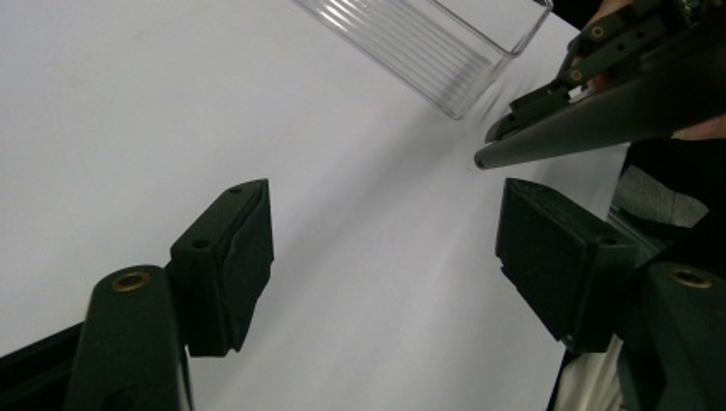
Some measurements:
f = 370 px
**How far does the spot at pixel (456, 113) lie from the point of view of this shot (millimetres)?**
314 millimetres

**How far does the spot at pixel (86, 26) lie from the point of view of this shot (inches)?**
9.8 inches

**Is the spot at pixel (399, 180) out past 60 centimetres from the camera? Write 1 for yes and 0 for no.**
0

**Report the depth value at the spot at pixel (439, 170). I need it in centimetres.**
28.5 centimetres

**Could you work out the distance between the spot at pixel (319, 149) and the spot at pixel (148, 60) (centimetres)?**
13.2 centimetres

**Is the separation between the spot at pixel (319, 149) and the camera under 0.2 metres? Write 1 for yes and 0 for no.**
0

